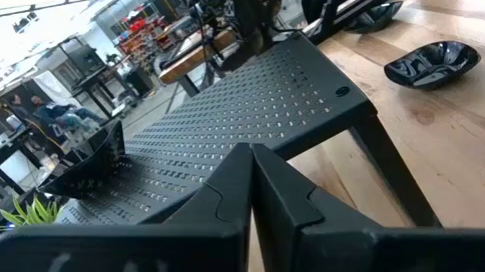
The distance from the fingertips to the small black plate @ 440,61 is 0.36 meters.
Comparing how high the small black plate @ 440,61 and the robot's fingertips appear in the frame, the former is higher.
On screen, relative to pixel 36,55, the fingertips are lower.
